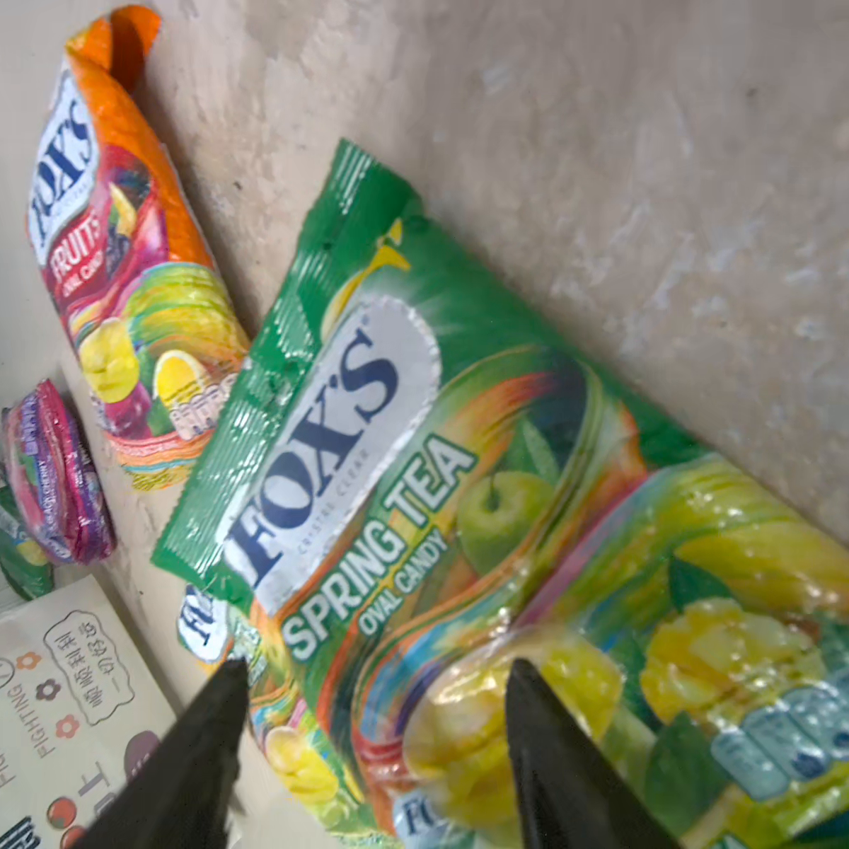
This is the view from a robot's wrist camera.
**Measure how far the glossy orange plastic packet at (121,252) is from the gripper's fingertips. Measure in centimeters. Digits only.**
16.0

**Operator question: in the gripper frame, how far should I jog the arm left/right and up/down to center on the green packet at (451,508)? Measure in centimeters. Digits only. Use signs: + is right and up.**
[1.8, 2.2]

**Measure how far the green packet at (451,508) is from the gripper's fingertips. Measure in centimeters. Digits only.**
3.9

